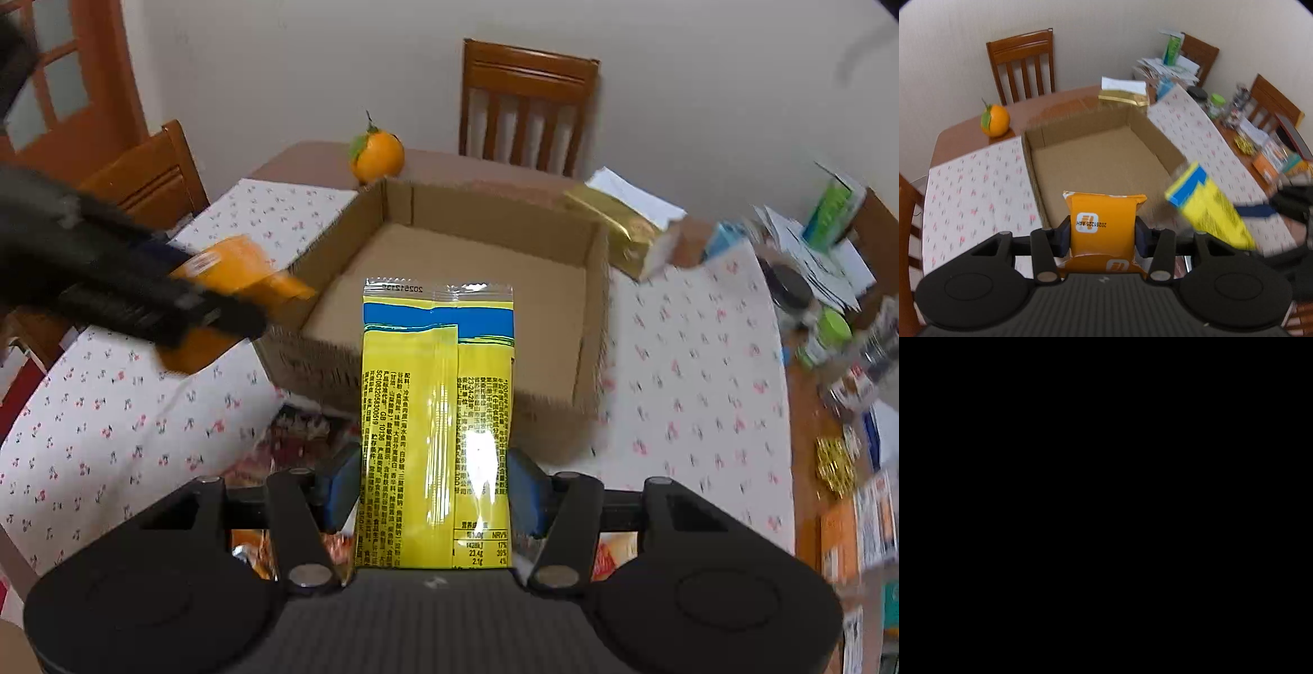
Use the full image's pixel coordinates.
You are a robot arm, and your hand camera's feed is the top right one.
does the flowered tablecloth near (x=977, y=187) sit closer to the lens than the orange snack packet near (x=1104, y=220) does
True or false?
false

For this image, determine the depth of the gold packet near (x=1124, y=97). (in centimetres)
46.4 cm.

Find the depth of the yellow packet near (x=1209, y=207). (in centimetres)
Approximately 17.3 cm.

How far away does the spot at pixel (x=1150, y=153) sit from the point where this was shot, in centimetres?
Roughly 40.6 cm.

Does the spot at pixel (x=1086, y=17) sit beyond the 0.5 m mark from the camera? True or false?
true

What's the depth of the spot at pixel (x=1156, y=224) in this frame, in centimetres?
It's roughly 31.0 cm from the lens.

